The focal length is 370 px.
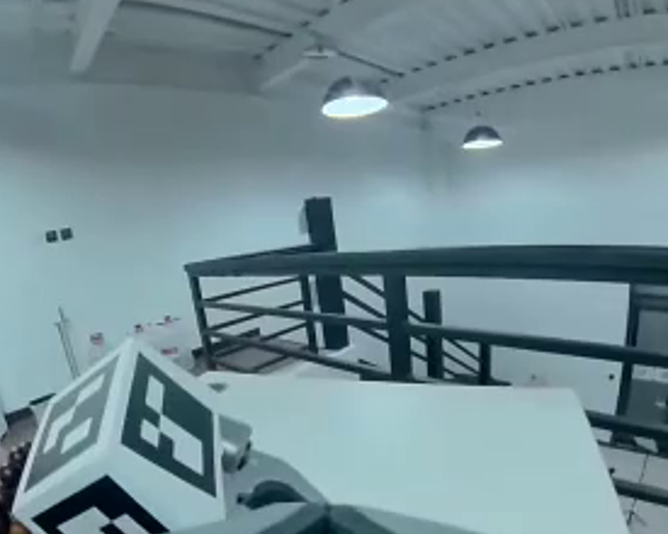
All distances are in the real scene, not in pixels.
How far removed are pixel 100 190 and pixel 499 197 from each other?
198.07 inches

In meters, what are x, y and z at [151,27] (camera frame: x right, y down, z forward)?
(-1.476, -2.016, 2.643)

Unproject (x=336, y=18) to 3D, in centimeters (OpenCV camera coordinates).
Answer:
(2.3, -209.4, 284.3)

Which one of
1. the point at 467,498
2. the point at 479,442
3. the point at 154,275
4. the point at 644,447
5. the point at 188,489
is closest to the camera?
the point at 188,489

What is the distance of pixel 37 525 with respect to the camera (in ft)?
0.315

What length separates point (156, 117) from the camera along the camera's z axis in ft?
9.742

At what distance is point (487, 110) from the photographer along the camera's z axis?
201.79 inches

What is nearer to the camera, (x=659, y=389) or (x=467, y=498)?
(x=467, y=498)

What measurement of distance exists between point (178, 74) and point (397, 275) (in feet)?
10.320

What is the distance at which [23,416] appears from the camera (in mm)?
2219

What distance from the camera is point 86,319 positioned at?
8.543ft

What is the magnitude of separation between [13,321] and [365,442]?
3027 mm

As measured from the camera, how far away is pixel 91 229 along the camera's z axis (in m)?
2.643

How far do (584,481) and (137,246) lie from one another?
3.243 metres

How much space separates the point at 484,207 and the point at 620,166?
2000 mm

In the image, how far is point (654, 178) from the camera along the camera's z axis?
12.889 ft

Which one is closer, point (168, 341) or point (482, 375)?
point (168, 341)

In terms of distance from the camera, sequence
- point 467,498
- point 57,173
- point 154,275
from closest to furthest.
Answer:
point 467,498, point 57,173, point 154,275

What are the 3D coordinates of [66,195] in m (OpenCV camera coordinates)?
(-2.081, -0.615, 2.520)

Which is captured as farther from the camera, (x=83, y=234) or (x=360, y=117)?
(x=360, y=117)

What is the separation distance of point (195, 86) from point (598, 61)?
15.493 ft

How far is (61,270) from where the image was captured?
2490 millimetres

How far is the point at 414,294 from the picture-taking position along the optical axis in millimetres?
5013
